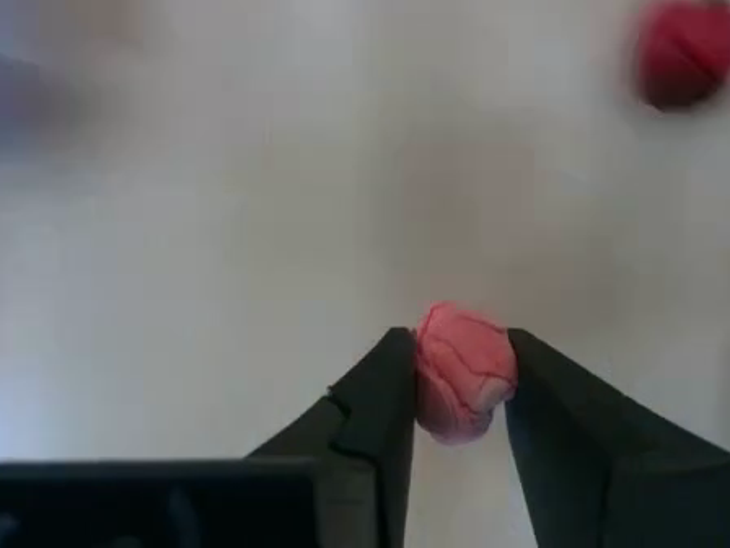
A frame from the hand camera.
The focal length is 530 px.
is the small red berry left of the jaws
Reply YES or NO. -> NO
What's the along-axis gap between the gripper tips and the small red berry? -> 0.3 in
The small red berry relative to the end effector axis, up/down, as seen from the wrist camera? -> 2.3 in up
